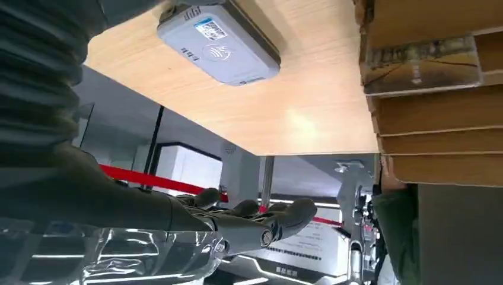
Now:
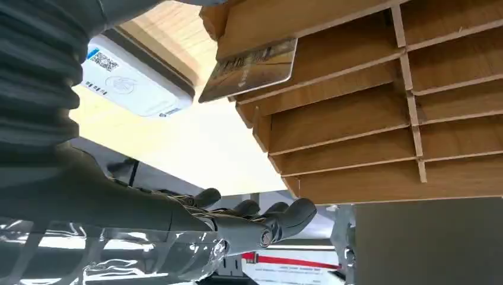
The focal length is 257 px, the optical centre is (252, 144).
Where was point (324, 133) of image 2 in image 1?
[446, 120]
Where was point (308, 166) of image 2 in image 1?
[415, 148]
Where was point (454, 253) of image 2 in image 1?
out of view
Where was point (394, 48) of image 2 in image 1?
out of view
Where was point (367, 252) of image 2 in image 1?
[434, 222]
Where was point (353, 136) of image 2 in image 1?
[481, 126]
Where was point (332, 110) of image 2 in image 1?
[454, 98]
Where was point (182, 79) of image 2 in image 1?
[274, 48]
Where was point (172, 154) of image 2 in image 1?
[228, 115]
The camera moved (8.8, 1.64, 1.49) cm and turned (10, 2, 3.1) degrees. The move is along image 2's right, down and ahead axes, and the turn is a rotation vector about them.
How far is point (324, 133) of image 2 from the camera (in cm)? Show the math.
Same point in image 1: (446, 120)
Lens distortion: small
Corrected for the turn = (446, 120) rotated by (-10, -2, -3.1) degrees = (431, 155)
Parallax in x = 431 - 324 = 107 px
Pixels from centre = 431 - 252 = 179 px
Depth = (focal length * move right - pixels from centre * move ahead) / parallax = (257 * 8.8 - 179 * 1.49) / 107 = (2261.6 - 266.71) / 107 = 1994.89 / 107 = 18.6 cm
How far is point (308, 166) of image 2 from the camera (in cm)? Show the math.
Same point in image 1: (415, 148)
Lens distortion: small
Corrected for the turn = (415, 148) rotated by (-10, -2, -3.1) degrees = (406, 184)
Parallax in x = 406 - 308 = 98 px
Pixels from centre = 406 - 252 = 154 px
Depth = (focal length * move right - pixels from centre * move ahead) / parallax = (257 * 8.8 - 154 * 1.49) / 98 = (2261.6 - 229.46) / 98 = 2032.14 / 98 = 20.7 cm
